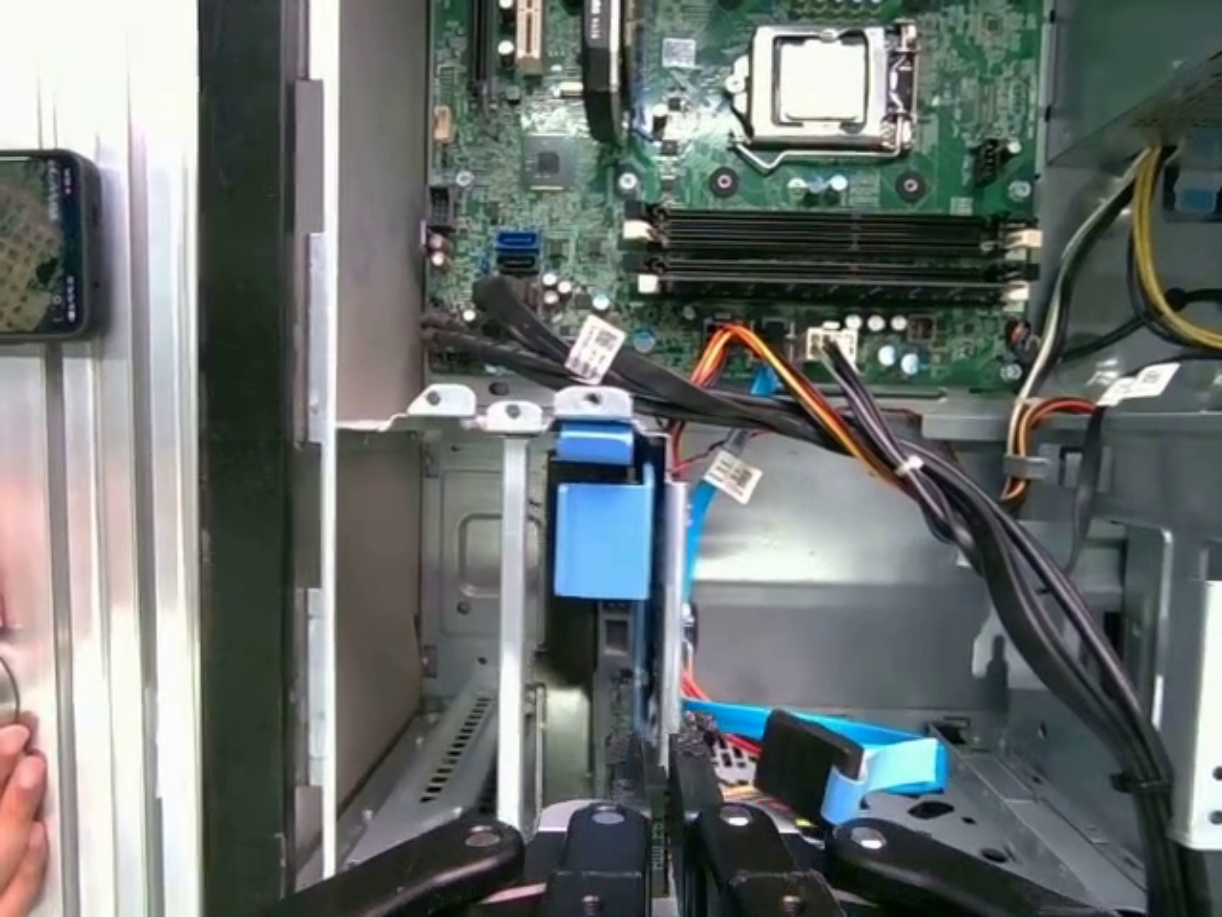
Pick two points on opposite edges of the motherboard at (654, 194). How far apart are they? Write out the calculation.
Actual span ≈ 24.2 cm
Edges: (430, 194), (1033, 194)
Apparent span = 1033 − 430 = 603 px
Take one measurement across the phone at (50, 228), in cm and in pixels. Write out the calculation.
Actual span ≈ 7.8 cm
Edges: (50, 151), (50, 339)
Apparent span = 339 − 151 = 188 px
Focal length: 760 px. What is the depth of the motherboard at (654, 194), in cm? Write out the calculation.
Distance = focal length × actual span ÷ apparent span = 760 × 24.2 ÷ 603 = 30.5 cm
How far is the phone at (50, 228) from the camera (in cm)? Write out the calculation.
Distance = focal length × actual span ÷ apparent span = 760 × 7.8 ÷ 188 = 31.5 cm
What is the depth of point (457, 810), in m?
0.217
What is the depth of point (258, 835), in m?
0.160
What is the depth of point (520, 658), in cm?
17.6
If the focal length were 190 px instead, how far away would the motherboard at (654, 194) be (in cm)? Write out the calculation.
Distance = focal length × actual span ÷ apparent span = 190 × 24.2 ÷ 603 = 7.6 cm
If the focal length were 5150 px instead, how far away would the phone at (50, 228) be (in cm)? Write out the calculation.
Distance = focal length × actual span ÷ apparent span = 5150 × 7.8 ÷ 188 = 213.7 cm
